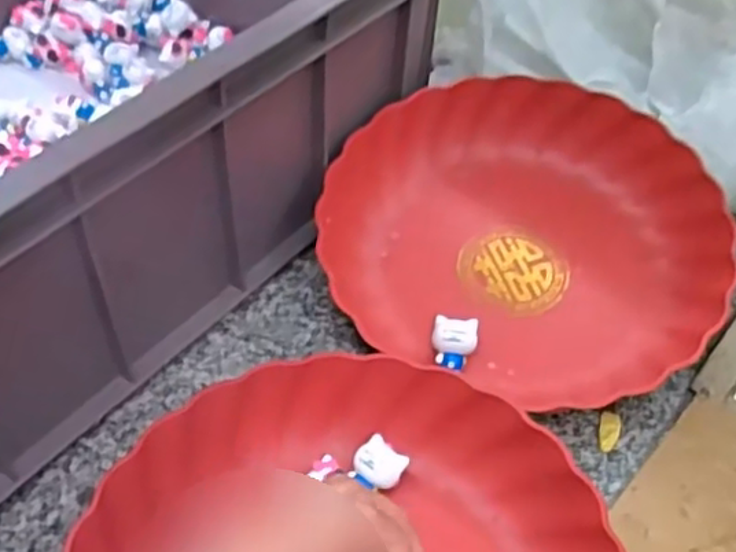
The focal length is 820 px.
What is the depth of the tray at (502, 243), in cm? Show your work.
Endpoints: (315, 243), (735, 243)
Real span ≈ 26.5 cm
Span in the image = 735 - 315 = 420 px
Distance = focal length × real span / span in the image = 820 × 26.5 / 420 = 51.7 cm
